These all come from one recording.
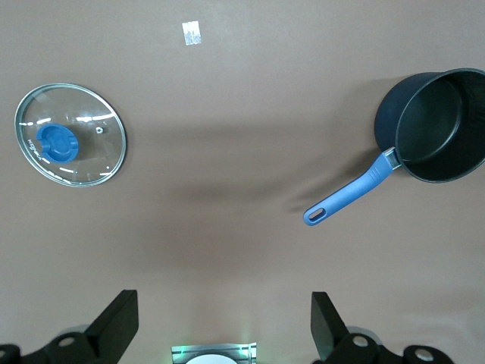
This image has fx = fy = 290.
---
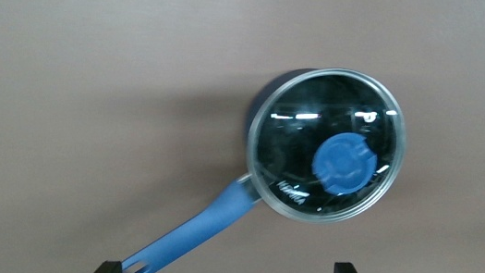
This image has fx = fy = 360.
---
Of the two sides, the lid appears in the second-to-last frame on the left.
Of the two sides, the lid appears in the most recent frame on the right.
